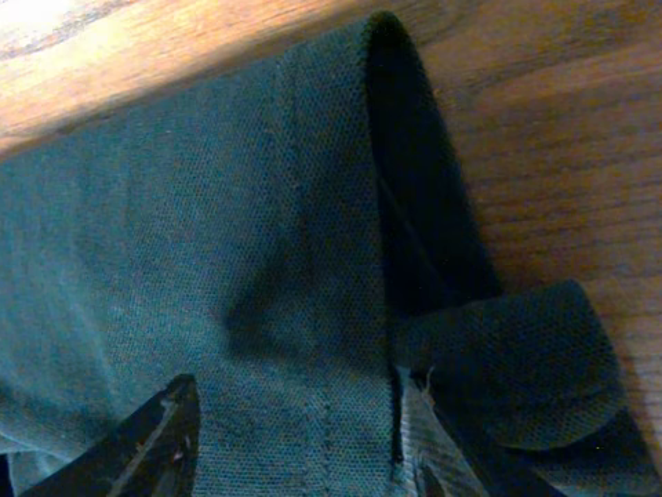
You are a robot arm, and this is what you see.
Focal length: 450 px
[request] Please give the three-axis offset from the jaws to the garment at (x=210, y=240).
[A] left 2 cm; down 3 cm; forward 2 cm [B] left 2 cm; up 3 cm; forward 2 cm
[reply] B
